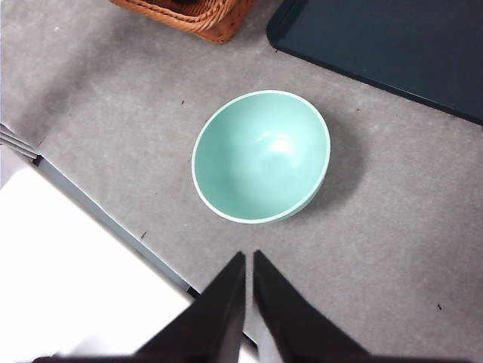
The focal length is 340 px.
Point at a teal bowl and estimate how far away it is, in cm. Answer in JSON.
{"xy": [262, 150], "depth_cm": 33.3}
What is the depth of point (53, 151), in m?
0.444
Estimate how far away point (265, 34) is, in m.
0.393
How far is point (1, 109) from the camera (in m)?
0.512
